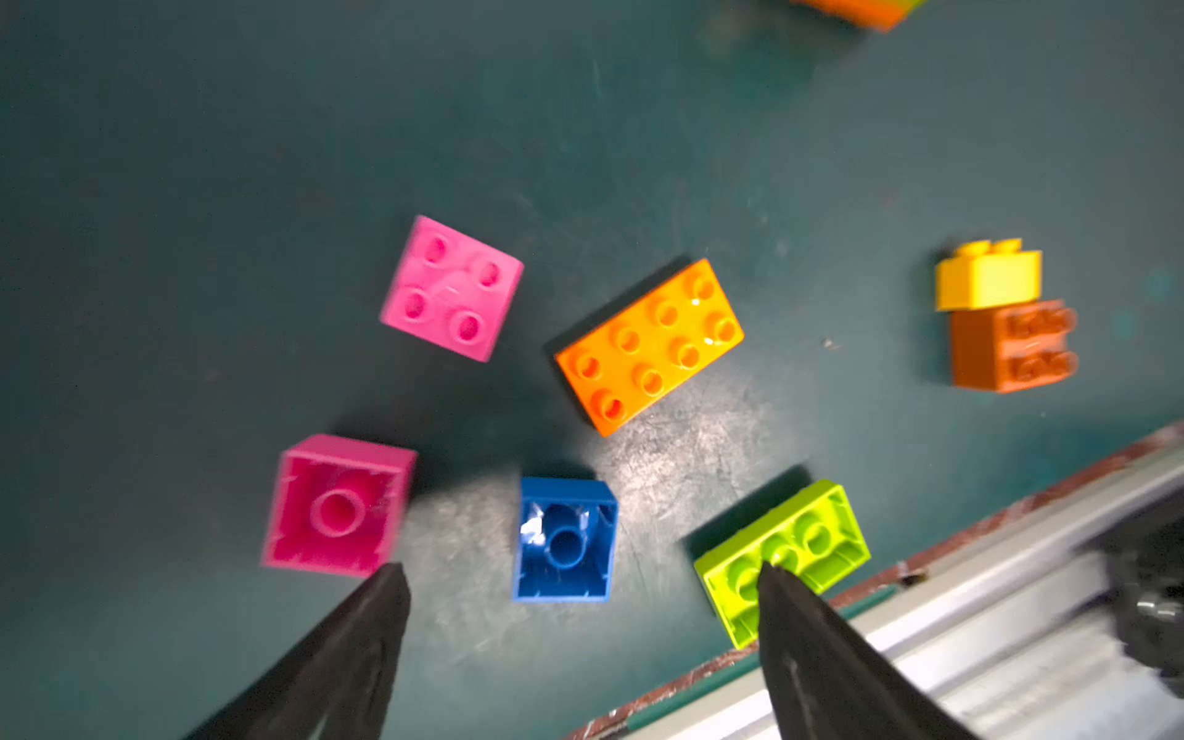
Input: Looking at this photo, what's the depth of the pink brick @ (454, 286)?
Options: 12 cm | 6 cm | 47 cm | 24 cm
Output: 12 cm
Input: Sanity check: how long is the orange oblong brick @ (622, 368) really?
Options: 6 cm | 2 cm | 1 cm | 4 cm
Output: 6 cm
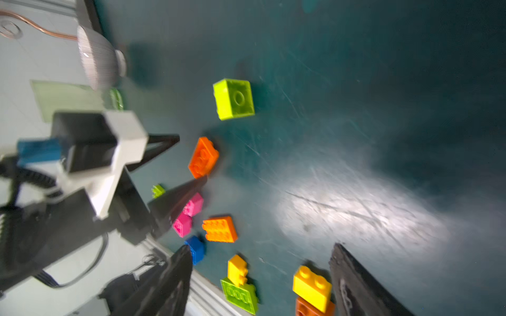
Input: Looking at this photo, what's the depth of the orange brick @ (218, 227)?
Options: 51 cm | 26 cm
Output: 26 cm
